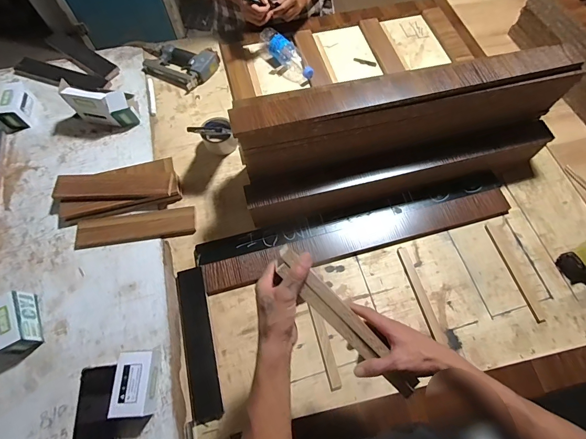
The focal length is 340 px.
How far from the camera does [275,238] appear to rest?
0.794 metres

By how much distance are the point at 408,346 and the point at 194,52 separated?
1024 mm

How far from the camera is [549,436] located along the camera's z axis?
388 millimetres

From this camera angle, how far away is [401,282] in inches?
29.94

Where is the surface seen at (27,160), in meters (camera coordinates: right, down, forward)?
(-0.695, -0.157, 0.925)

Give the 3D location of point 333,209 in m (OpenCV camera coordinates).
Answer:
(0.102, -0.024, 0.822)

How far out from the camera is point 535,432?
0.392 m

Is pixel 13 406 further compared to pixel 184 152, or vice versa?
pixel 184 152

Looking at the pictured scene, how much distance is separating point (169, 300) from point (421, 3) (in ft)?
4.158

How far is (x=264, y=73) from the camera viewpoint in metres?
1.043

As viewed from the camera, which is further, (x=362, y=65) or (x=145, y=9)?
(x=145, y=9)

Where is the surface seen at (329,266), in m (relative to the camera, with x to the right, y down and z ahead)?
(0.086, 0.108, 0.776)

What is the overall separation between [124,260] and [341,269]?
1.632 feet

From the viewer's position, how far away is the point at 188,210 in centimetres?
84.0

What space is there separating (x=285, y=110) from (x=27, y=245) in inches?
26.93

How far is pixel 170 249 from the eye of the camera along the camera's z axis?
802 mm

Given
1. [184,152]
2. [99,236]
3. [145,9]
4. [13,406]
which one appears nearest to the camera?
[13,406]

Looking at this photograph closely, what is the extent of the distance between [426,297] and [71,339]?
2.486ft

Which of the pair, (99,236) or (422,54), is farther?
(422,54)

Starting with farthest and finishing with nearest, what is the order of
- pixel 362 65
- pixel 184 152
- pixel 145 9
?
pixel 145 9 > pixel 362 65 > pixel 184 152

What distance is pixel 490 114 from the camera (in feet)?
2.423

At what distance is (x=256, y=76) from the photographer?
103.4cm

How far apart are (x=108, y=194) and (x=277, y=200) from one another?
0.421 meters
